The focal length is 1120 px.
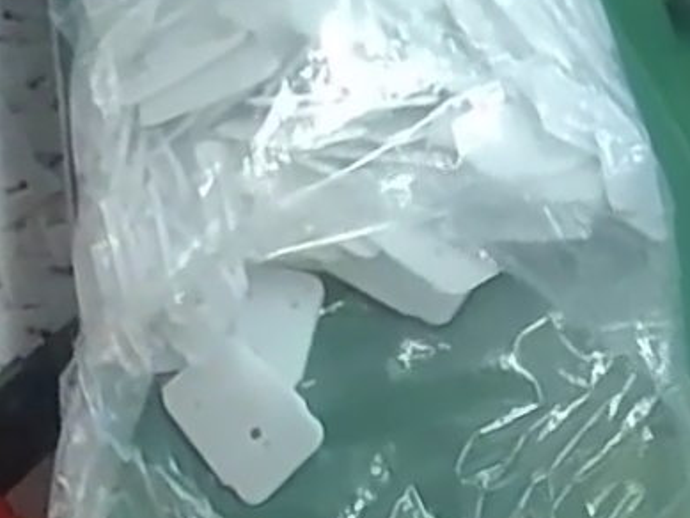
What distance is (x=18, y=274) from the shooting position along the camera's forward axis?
32.53 inches

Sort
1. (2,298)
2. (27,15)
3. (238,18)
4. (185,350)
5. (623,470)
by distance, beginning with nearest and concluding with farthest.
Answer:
(623,470) < (185,350) < (238,18) < (2,298) < (27,15)

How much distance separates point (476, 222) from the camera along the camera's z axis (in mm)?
485

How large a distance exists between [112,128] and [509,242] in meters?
0.189

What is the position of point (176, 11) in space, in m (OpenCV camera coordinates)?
(-0.081, -0.120, 0.563)

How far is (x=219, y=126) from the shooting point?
0.517m

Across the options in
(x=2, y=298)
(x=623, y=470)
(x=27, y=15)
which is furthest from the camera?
(x=27, y=15)

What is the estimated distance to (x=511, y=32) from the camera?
0.520 meters

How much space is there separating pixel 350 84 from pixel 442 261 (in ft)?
0.284

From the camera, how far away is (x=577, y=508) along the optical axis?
0.421 m

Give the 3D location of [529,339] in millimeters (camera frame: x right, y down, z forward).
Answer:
(78, 34, 466)

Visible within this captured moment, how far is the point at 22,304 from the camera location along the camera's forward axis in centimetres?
80.5

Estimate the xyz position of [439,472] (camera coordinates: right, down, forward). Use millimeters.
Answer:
(37, 85, 440)

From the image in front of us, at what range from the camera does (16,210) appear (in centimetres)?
87.0

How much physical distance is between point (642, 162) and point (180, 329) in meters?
0.218

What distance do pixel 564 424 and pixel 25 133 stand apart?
603 mm

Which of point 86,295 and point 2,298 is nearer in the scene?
point 86,295

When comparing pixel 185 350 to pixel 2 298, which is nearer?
pixel 185 350

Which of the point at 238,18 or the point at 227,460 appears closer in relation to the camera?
the point at 227,460

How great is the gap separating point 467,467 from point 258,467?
0.084 m

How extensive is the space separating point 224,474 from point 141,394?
4.7 centimetres

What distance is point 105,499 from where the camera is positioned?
433 mm

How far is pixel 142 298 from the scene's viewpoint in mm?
478
